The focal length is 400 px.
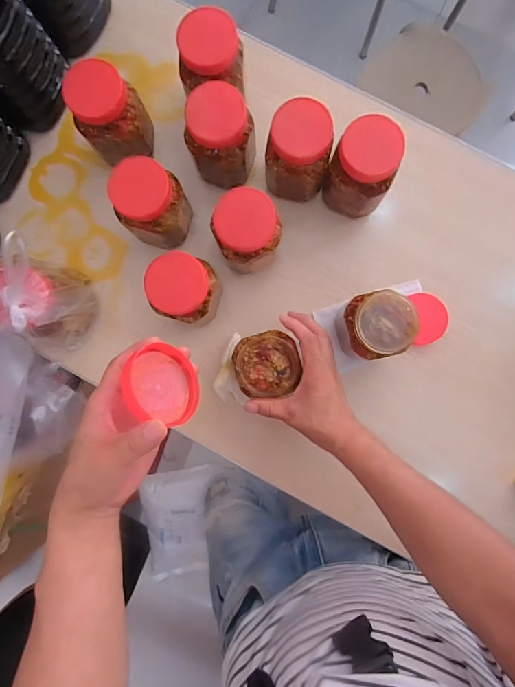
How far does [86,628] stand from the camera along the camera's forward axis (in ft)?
0.992

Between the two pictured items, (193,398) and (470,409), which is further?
(470,409)

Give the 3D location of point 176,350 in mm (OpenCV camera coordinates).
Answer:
(-73, 7, 358)

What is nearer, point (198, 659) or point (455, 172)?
point (455, 172)

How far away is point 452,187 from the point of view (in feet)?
1.764

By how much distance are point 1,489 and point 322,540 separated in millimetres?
474

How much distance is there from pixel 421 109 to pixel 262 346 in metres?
0.744

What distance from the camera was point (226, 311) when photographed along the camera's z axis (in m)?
0.569

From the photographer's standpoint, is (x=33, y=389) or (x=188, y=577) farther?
(x=188, y=577)

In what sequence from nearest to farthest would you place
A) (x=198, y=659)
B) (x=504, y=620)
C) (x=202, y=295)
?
(x=504, y=620) < (x=202, y=295) < (x=198, y=659)

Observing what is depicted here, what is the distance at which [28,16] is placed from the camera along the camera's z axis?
0.463 meters

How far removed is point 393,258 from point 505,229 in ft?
0.492

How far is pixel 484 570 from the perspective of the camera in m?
0.327

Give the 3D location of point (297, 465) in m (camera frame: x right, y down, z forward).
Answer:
(0.056, 0.169, 0.550)

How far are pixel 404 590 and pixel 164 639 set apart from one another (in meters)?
0.640

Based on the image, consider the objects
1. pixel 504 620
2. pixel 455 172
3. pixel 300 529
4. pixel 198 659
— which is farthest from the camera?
pixel 198 659

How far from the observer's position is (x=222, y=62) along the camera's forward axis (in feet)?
1.512

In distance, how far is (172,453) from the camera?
1.029 m

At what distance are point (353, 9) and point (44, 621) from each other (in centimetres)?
155.9

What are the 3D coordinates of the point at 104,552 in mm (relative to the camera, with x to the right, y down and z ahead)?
(-127, 174, 330)

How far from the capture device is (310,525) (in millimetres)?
616

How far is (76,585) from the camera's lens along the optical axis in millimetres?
309

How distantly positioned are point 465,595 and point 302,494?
0.245m
